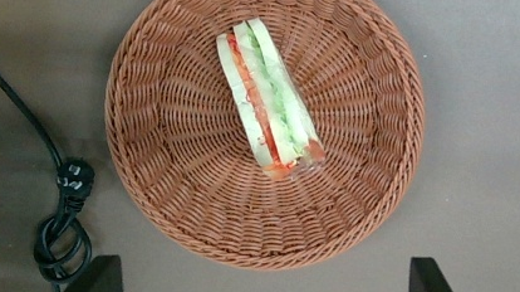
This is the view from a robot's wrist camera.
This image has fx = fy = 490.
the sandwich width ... 5.1 centimeters.
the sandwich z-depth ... 38.3 centimeters.
